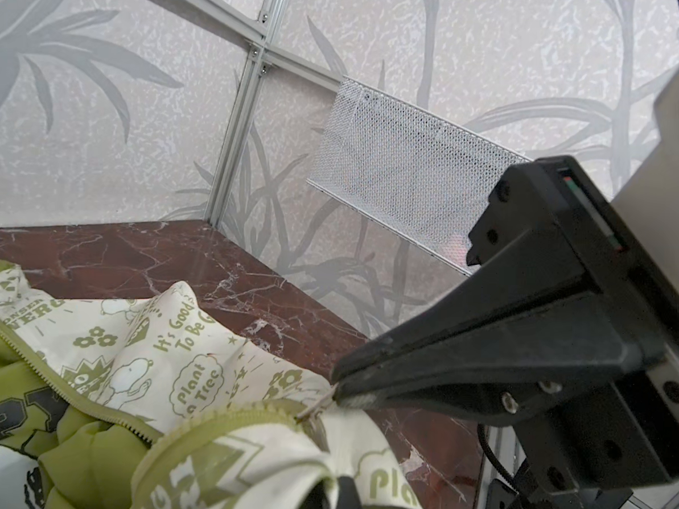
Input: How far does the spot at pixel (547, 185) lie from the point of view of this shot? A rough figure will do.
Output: ~13 centimeters
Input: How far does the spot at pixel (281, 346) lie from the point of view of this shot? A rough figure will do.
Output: ~58 centimeters
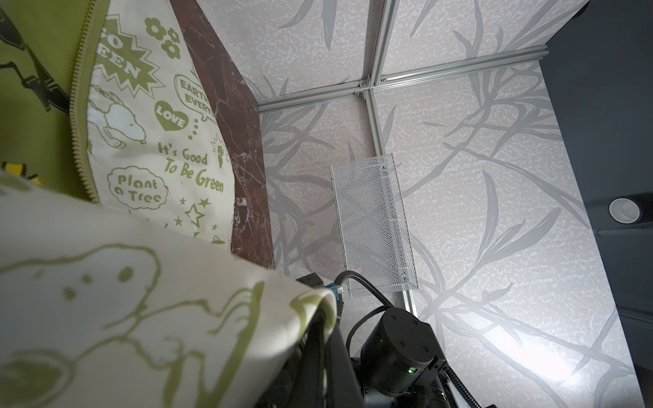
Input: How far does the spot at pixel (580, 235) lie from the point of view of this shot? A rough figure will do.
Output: ~68 centimeters
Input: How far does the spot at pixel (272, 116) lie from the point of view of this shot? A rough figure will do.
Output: ~80 centimeters
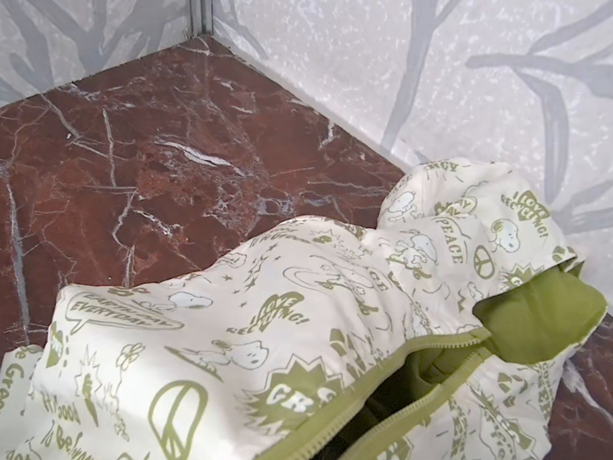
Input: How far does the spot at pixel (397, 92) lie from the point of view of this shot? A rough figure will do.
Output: ~57 centimeters
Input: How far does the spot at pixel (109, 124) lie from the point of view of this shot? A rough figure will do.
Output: ~54 centimeters
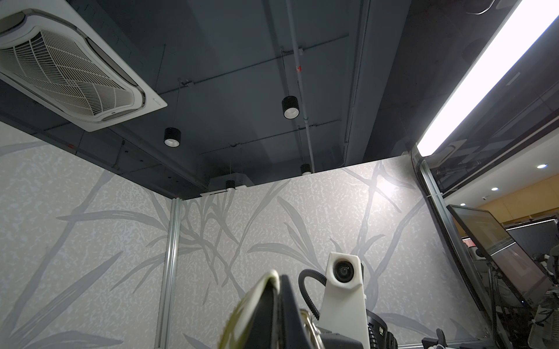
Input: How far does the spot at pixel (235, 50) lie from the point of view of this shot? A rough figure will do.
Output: ~245 centimeters
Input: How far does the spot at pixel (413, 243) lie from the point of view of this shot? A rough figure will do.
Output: ~66 centimeters
